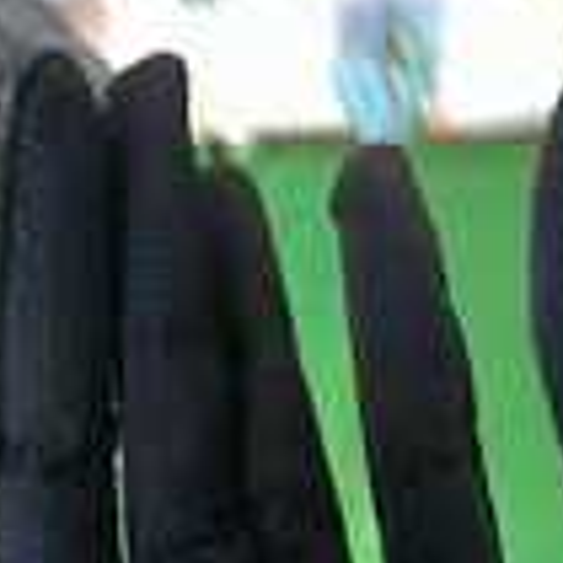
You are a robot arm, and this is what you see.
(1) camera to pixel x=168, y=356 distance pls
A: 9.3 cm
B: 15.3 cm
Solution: A
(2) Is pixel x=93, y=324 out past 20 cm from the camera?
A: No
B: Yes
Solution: A
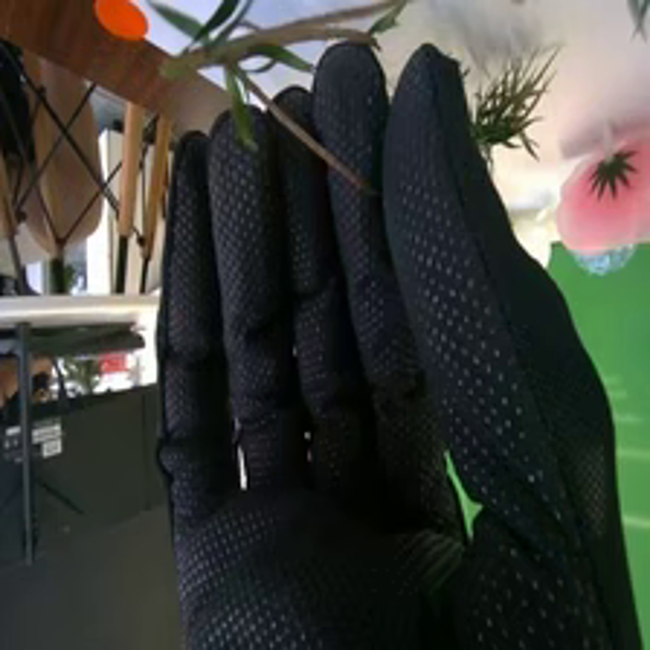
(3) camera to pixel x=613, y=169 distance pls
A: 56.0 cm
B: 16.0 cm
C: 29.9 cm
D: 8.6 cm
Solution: B
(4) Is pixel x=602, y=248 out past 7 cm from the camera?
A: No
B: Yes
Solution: B
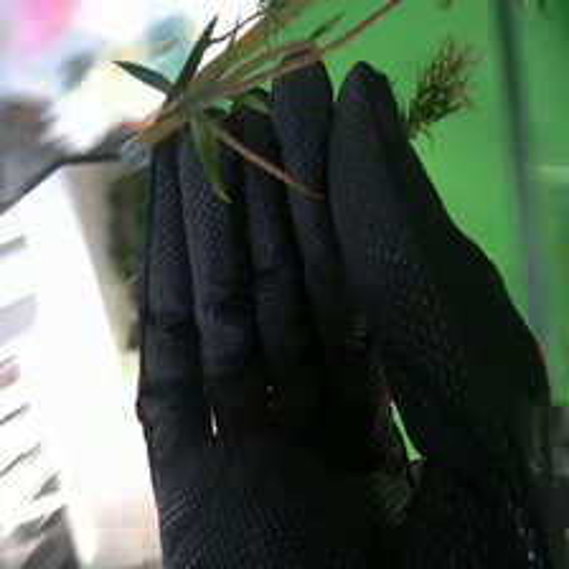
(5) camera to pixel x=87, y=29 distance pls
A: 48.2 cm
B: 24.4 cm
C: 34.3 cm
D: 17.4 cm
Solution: B
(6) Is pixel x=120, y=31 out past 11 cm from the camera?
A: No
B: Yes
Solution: B
